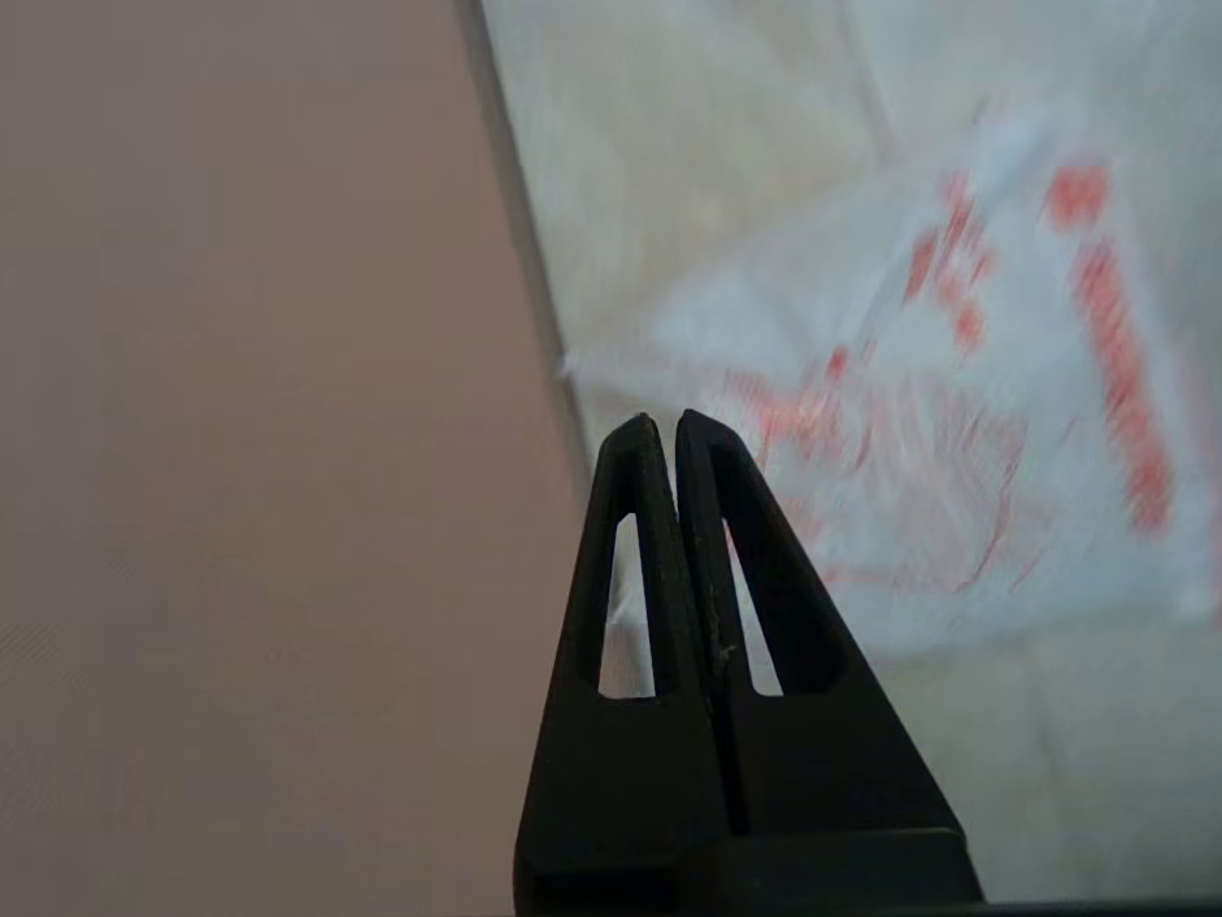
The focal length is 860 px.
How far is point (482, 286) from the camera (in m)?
0.634
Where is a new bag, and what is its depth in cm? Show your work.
Pixel: (935, 391)
Edge pixels: (810, 208), (1004, 636)
Apparent size = sqrt((1004 - 810)**2 + (636 - 208)**2) = 470 px
True size ~ 33.5 cm
Distance = focal length * true size / apparent size = 860 * 33.5 / 470 = 61.3 cm
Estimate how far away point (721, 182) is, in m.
0.761
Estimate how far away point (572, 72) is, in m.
0.807
